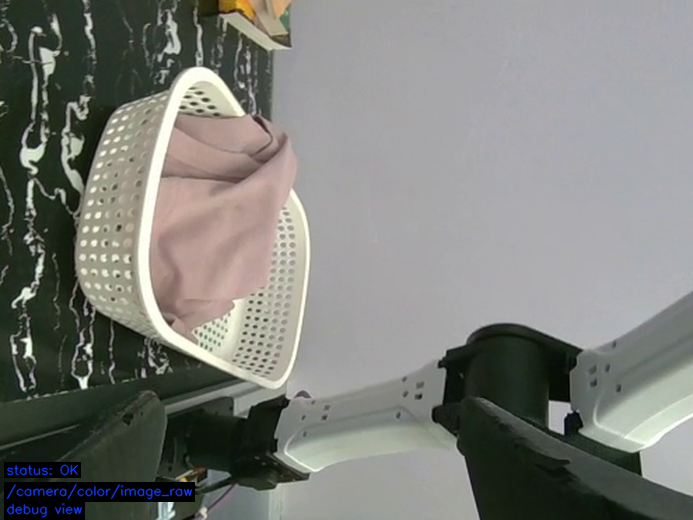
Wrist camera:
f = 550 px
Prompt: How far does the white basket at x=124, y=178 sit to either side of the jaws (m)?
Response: left 0.150

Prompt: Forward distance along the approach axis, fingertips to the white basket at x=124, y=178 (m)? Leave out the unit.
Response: 0.276

